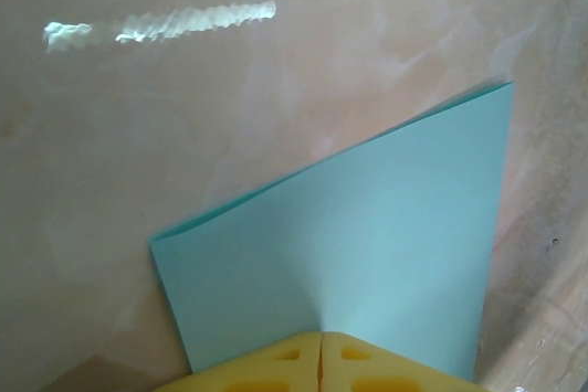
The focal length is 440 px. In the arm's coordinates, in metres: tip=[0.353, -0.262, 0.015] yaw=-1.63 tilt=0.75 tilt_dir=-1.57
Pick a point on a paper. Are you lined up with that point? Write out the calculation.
Paper: at (366, 245)
Where the gripper would land if lowered vertically: (319, 351)
Gap right in the picture: about 0.013 m
Gap up in the picture: about 0.022 m
Picture right, in the arm's axes = (cos(yaw), sin(yaw)) = (cos(-1.63), sin(-1.63)) = (-0.059, -0.998)
Picture up, in the arm's axes = (-sin(yaw), cos(yaw)) = (0.998, -0.059)
Move = gap right * picture right + gap up * picture up = 0.013 * (-0.059, -0.998) + 0.022 * (0.998, -0.059) = (0.021, -0.014) m
Goal = tip + move = (0.353, -0.262) + (0.021, -0.014) = (0.374, -0.276) m
Length of the move = sqrt(0.021^2 + (-0.014)^2) = 0.025 m
Lined up (within 0.02 m)? 0.025 >= 0.02, so no
